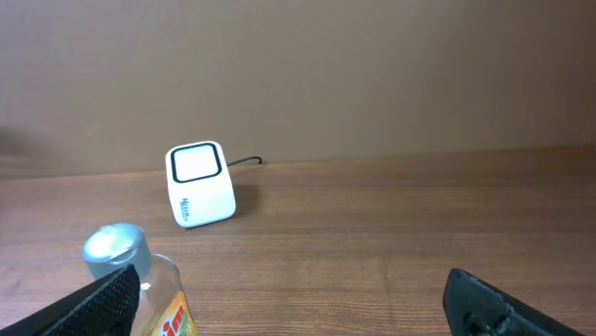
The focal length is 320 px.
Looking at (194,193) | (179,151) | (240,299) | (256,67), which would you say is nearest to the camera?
(240,299)

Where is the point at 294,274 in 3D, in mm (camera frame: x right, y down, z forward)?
(-5, 121, 359)

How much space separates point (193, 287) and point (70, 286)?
0.506 feet

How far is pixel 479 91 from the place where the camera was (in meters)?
0.55

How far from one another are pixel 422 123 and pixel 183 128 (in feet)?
1.49

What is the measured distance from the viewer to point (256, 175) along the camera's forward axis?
23.54 inches

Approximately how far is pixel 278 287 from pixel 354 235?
4.89 inches

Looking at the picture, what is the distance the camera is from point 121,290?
0.277 ft

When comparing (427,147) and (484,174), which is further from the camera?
(427,147)

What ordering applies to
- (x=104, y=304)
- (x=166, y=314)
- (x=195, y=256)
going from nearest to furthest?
(x=104, y=304) < (x=166, y=314) < (x=195, y=256)

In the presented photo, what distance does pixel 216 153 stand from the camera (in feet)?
1.63

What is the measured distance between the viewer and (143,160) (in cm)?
65.3

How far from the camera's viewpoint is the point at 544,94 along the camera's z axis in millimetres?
544

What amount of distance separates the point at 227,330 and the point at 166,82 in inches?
17.80

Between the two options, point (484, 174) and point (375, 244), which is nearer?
point (375, 244)

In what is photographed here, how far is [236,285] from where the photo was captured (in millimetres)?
350

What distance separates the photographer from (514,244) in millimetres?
374

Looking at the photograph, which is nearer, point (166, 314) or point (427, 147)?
point (166, 314)

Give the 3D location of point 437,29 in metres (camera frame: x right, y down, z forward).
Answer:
(0.224, -0.222, 0.509)

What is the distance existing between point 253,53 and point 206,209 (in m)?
0.28

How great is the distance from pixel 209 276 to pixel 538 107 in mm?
603

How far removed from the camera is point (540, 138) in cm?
58.0

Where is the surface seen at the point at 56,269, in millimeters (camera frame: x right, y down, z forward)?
(-313, 131, 399)
